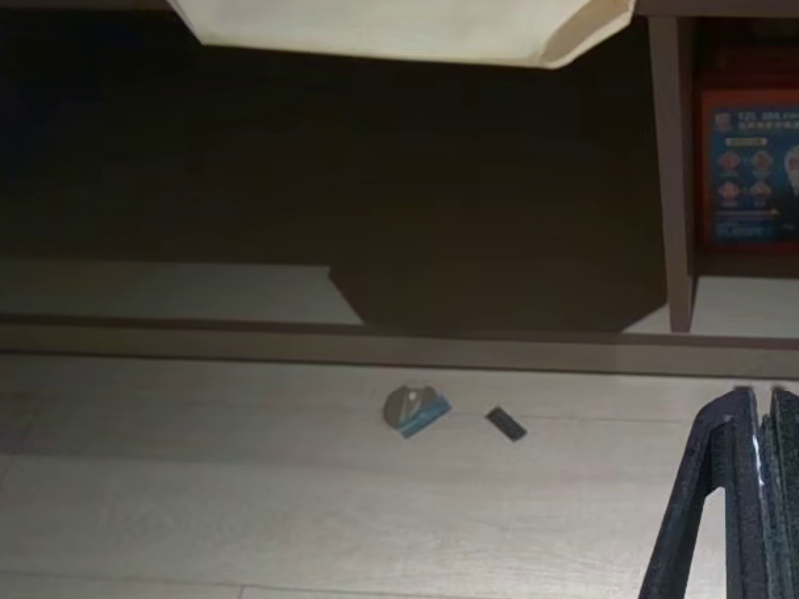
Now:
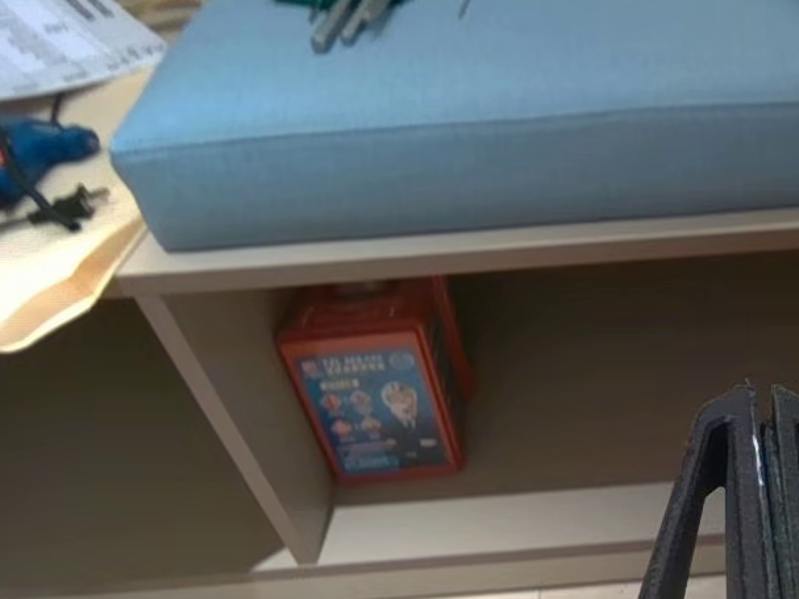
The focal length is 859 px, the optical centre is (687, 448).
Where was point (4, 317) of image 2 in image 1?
[555, 28]
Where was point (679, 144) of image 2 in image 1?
out of view
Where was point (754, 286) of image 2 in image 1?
out of view
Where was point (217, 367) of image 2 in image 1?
[681, 110]
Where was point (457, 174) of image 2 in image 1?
out of view
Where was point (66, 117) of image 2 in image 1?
out of view
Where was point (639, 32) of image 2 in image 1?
out of view
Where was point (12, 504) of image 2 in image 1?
[367, 238]
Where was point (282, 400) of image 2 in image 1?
[691, 154]
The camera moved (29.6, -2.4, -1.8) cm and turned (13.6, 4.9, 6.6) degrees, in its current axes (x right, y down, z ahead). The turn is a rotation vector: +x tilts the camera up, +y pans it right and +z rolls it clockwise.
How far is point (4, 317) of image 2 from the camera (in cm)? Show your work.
Same point in image 1: (555, 28)
Lens distortion: too large to triangulate
Estimated depth: about 54.2 cm
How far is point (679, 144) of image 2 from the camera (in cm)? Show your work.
Same point in image 1: out of view, so can't triangulate
Estimated depth: about 58.4 cm
